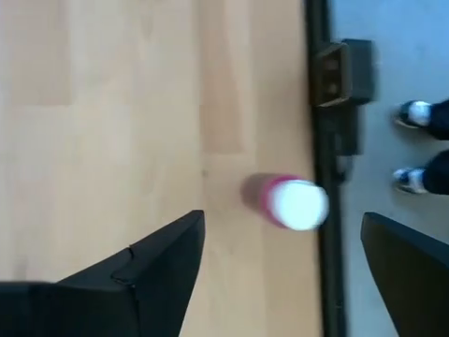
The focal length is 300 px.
<question>How far do the arm's fingertips sit from the small pink white-capped paint pot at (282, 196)?</question>
<answer>about 56mm</answer>
